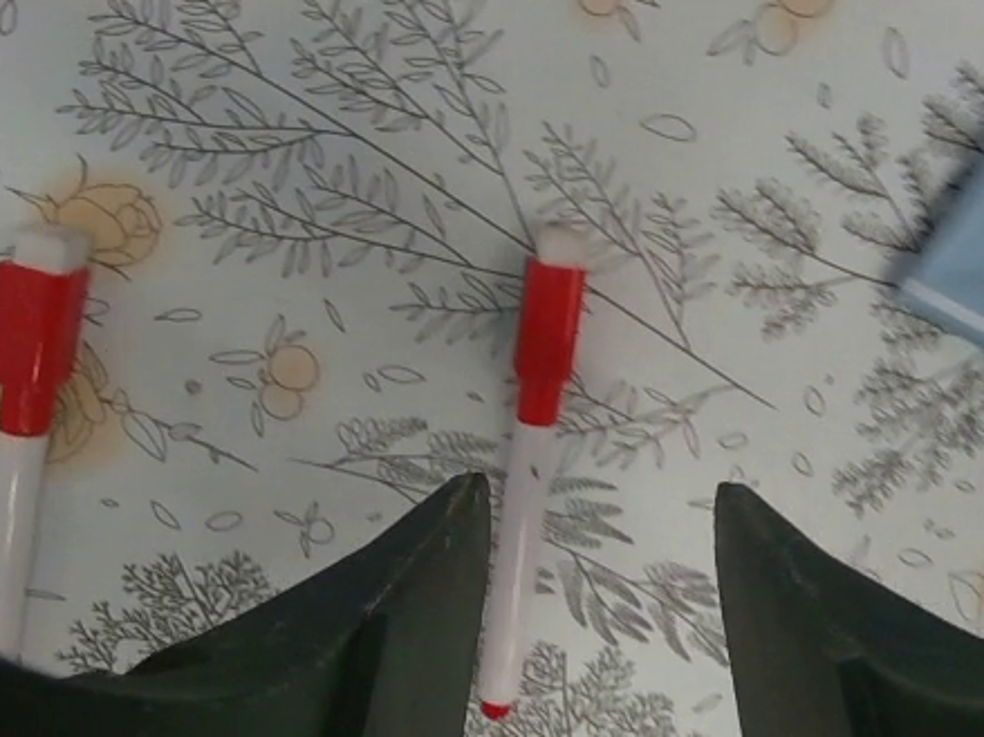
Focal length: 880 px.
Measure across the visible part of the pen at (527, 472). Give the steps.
Physical size ≈ 11.1 cm
Edge pixels: (492, 718), (562, 227)
Size in the image = √((562 - 492)² + (718 - 227)²) = 496 px
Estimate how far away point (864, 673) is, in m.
0.070
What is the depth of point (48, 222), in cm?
16.8
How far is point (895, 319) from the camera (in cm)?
19.9
